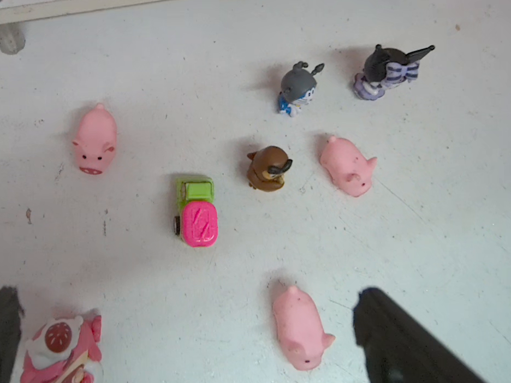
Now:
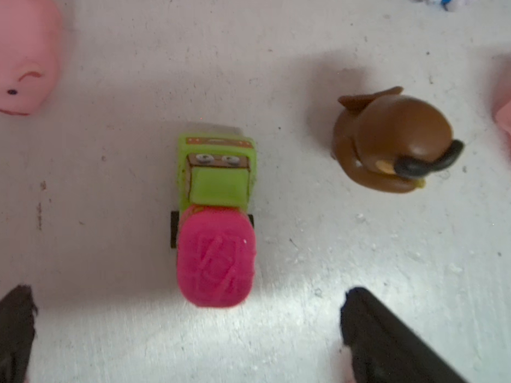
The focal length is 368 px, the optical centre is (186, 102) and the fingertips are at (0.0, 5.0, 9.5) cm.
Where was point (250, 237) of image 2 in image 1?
[215, 214]
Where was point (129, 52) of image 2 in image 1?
[147, 142]
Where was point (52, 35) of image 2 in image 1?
[115, 133]
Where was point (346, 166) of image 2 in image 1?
[253, 183]
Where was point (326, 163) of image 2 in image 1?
[247, 189]
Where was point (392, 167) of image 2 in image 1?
[268, 174]
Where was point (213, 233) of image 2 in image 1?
[198, 208]
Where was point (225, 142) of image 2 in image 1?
[198, 178]
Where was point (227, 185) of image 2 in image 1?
[202, 190]
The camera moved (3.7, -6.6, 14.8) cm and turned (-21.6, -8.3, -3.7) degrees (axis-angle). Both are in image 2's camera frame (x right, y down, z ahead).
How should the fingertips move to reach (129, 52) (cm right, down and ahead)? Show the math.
In image 1: (147, 142)
Lens distortion: small
With the camera's turn undone = (147, 142) rotated by (21.6, 8.3, 3.7) degrees = (203, 0)
Disparity in x = 203 - 129 = 74 px
Pixels from centre = 203 - 186 = 17 px
Depth = (focal length * move right - pixels from centre * move ahead) / disparity = (368 * 3.7 - 17 * 14.8) / 74 = (1361.6 - 251.6) / 74 = 1110 / 74 = 15.0 cm
Right of the camera = (x - centre x) * depth / focal length = (129 - 186) * 15.0 / 368 = -2.3 cm
Down from the camera = (y - centre y) * depth / focal length = (52 - 102) * 15.0 / 368 = -2.0 cm
From the fingertips = (right, down, depth) - fingertips = (-2.3, -2.0, 15.0) - (0.0, 5.0, 9.5) = (-2.3, -7.0, 5.5) cm
If I closed now, would that point be between the fingertips? no
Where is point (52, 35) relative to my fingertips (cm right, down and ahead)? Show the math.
In image 1: (115, 133)
Lens distortion: small
With the camera's turn undone = (115, 133) rotated by (21.6, 8.3, 3.7) degrees = (171, -12)
Disparity in x = 171 - 52 = 119 px
Pixels from centre = 171 - 186 = -15 px
Depth = (focal length * move right - pixels from centre * move ahead) / disparity = (368 * 3.7 - (-15) * 14.8) / 119 = (1361.6 - (-222)) / 119 = 1583.6 / 119 = 13.3 cm
Right of the camera = (x - centre x) * depth / focal length = (52 - 186) * 13.3 / 368 = -4.8 cm
Down from the camera = (y - centre y) * depth / focal length = (35 - 102) * 13.3 / 368 = -2.4 cm
From the fingertips = (right, down, depth) - fingertips = (-4.8, -2.4, 13.3) - (0.0, 5.0, 9.5) = (-4.8, -7.4, 3.8) cm
If I closed now, would that point be between the fingertips? no
